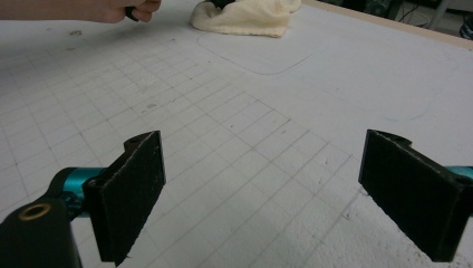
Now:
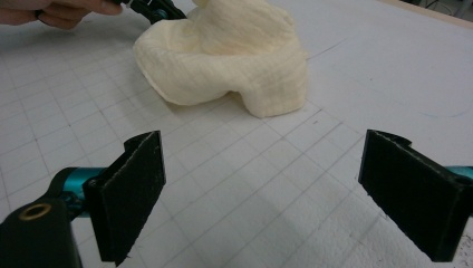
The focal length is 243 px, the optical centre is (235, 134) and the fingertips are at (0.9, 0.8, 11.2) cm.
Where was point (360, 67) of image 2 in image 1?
[327, 78]
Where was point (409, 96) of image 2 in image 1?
[372, 103]
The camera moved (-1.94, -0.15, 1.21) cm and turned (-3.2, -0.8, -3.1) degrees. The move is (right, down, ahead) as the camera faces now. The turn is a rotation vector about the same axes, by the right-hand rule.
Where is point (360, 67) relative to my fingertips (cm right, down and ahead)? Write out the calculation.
Same point in image 1: (327, 78)
Lens distortion: small
Without the rotation = (327, 78) rotated by (3.2, 0.8, 3.1) degrees = (336, 68)
Disparity in x = 336 - 360 = -24 px
Pixels from centre = 336 - 235 = 101 px
Depth = (focal length * move right - pixels from centre * move ahead) / disparity = (243 * (-1.94) - 101 * 1.21) / (-24) = (-471.42 - 122.21) / (-24) = -593.63 / (-24) = 24.7 cm
Right of the camera = (x - centre x) * depth / focal length = (360 - 235) * 24.7 / 243 = 12.7 cm
Down from the camera = (y - centre y) * depth / focal length = (67 - 134) * 24.7 / 243 = -6.8 cm
Offset = (right, down, depth) - fingertips = (12.7, -6.8, 24.7) - (0.9, 0.8, 11.2) = (11.8, -7.6, 13.5) cm
Between the fingers? no
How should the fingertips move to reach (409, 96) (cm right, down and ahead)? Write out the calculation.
Same point in image 1: (372, 103)
Lens distortion: small
Without the rotation = (372, 103) rotated by (3.2, 0.8, 3.1) degrees = (379, 96)
Disparity in x = 379 - 409 = -30 px
Pixels from centre = 379 - 235 = 144 px
Depth = (focal length * move right - pixels from centre * move ahead) / disparity = (243 * (-1.94) - 144 * 1.21) / (-30) = (-471.42 - 174.24) / (-30) = -645.66 / (-30) = 21.5 cm
Right of the camera: about 15.6 cm
Down from the camera: about -3.4 cm
Offset = (right, down, depth) - fingertips = (15.6, -3.4, 21.5) - (0.9, 0.8, 11.2) = (14.7, -4.2, 10.3) cm
Between the fingers? no
